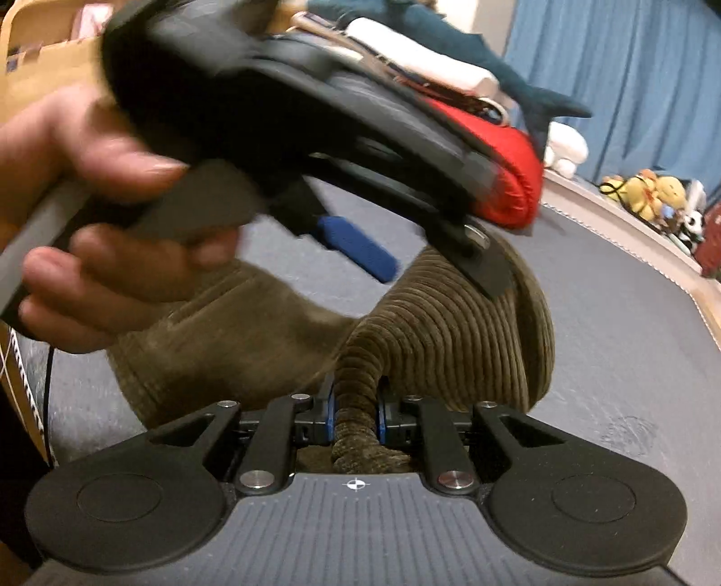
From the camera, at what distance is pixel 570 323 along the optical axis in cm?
54.5

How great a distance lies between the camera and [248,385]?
1.004 feet

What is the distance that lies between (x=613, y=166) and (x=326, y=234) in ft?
6.698

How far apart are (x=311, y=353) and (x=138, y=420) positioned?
7.83 inches

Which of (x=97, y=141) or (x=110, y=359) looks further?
(x=110, y=359)

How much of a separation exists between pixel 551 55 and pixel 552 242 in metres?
1.460

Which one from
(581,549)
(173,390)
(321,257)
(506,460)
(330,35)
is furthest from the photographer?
(330,35)

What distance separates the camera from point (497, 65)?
2.681 feet

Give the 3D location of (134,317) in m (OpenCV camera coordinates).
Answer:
(-0.085, 0.004, 0.105)

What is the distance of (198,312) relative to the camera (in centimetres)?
34.7

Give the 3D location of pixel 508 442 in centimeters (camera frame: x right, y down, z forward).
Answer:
(3.4, 3.2, 6.9)

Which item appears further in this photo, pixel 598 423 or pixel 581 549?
pixel 598 423

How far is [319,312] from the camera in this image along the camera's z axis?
0.414 m

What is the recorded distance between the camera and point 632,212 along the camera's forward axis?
107.8 centimetres

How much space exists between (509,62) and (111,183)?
7.298ft

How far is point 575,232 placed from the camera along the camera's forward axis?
1.032 metres

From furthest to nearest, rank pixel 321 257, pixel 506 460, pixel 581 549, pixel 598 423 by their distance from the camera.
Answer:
pixel 321 257, pixel 598 423, pixel 506 460, pixel 581 549

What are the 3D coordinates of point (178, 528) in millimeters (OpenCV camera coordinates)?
(-30, 36, 40)

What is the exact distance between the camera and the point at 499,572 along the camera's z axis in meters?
0.034

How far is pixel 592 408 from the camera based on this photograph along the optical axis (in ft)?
1.258

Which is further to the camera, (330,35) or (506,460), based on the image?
(330,35)

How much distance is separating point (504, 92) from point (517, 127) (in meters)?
0.126

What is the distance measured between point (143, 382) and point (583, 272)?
3.189 ft
